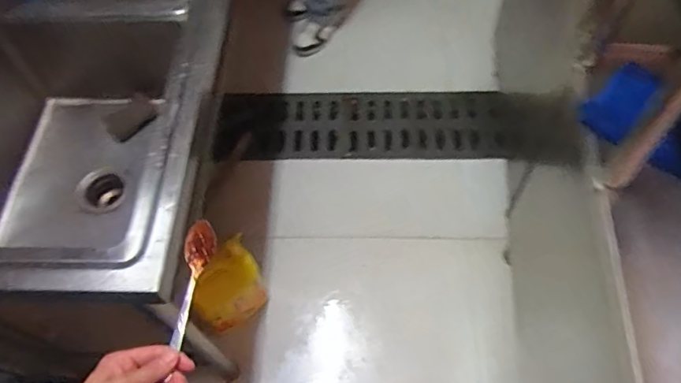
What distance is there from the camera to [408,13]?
6.102 feet

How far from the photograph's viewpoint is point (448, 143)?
1.727m

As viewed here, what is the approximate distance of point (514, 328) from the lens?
4.633ft

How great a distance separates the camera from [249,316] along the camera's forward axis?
4.705ft

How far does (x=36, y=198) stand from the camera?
1050 millimetres

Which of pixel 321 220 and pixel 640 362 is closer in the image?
pixel 640 362

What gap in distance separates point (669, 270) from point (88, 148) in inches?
44.19

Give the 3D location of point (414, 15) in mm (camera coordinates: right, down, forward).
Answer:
(265, -633, 1851)

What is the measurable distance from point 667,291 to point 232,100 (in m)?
1.445

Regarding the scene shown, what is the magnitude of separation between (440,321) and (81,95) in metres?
1.096

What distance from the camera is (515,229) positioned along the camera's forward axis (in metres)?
1.484

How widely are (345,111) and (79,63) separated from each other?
0.912 meters

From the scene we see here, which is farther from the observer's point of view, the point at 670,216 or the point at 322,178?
the point at 322,178

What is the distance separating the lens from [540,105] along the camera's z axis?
5.229ft

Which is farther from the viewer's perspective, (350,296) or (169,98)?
(350,296)

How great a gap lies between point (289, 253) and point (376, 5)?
0.968 m

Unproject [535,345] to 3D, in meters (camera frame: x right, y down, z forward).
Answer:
(0.517, 0.408, 1.365)

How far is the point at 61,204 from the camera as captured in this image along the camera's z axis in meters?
1.059

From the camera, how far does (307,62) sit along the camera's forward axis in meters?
1.882

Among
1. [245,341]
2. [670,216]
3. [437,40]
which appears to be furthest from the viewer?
[437,40]

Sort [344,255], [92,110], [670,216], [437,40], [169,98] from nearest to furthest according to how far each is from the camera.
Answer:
[670,216], [169,98], [92,110], [344,255], [437,40]

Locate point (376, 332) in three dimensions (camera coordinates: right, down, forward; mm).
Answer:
(102, 398, 1458)
